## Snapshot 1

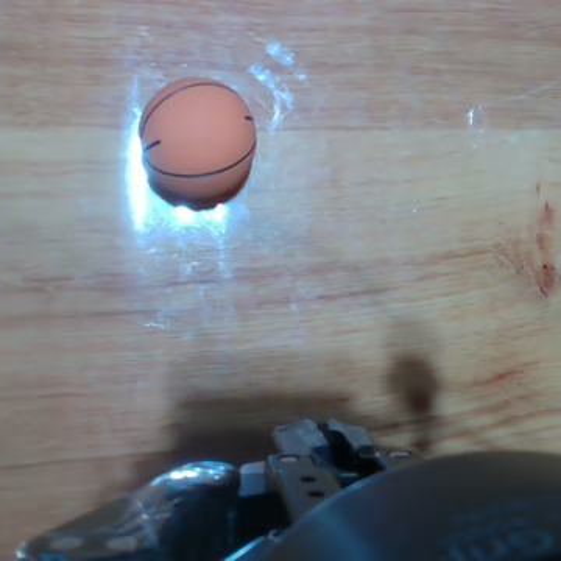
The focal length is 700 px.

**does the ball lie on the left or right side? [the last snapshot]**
left

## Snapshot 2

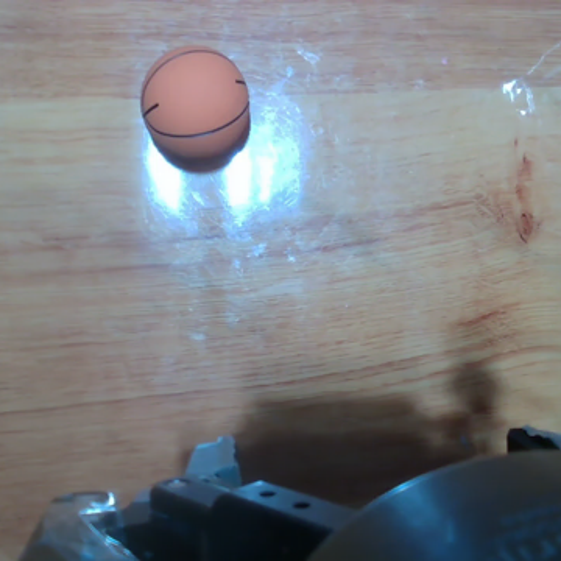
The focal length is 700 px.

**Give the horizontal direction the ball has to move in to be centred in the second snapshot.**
right

